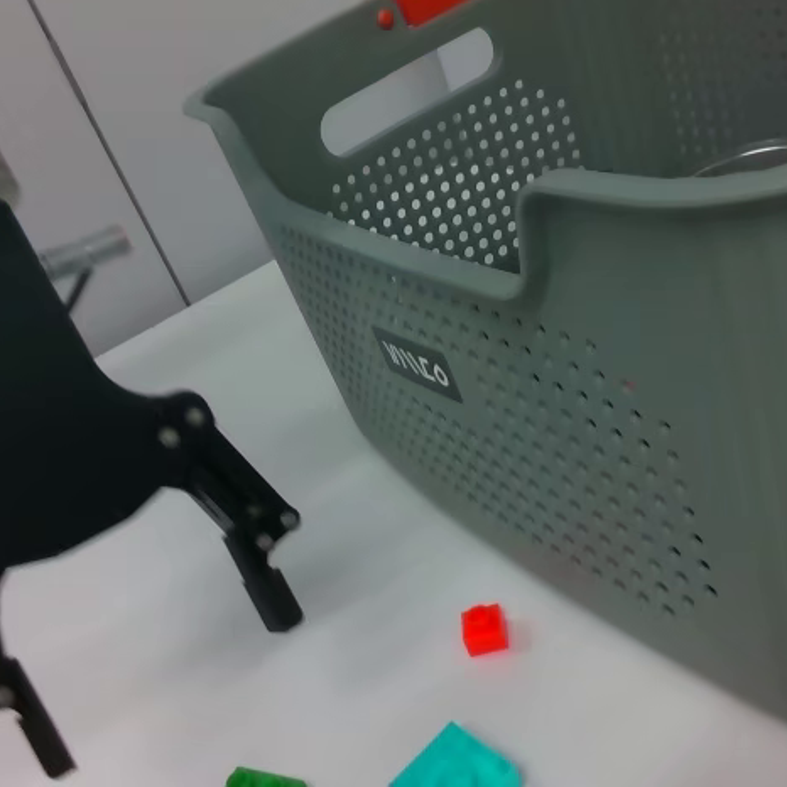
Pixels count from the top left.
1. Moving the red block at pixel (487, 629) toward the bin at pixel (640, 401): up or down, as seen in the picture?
up
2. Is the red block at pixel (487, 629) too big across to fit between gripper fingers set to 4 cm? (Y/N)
N
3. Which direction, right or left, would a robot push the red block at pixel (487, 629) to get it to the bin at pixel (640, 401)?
right
